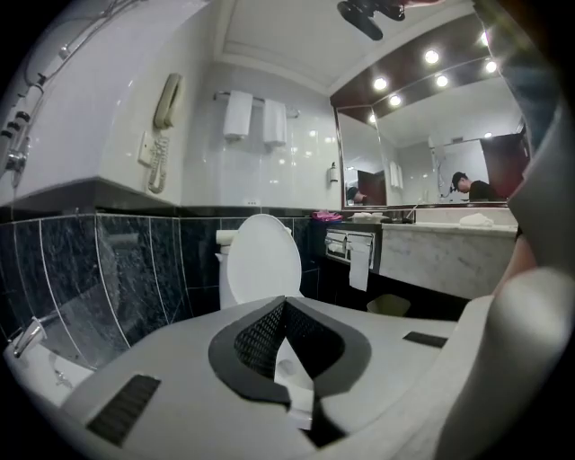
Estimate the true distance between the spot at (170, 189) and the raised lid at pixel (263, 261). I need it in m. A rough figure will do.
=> roughly 0.54 meters
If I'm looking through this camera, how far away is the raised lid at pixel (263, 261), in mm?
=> I'd say 618 millimeters.
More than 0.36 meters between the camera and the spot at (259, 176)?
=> Yep
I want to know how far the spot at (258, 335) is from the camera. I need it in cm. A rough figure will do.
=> Somewhere near 7 centimeters.
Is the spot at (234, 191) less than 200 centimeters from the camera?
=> Yep
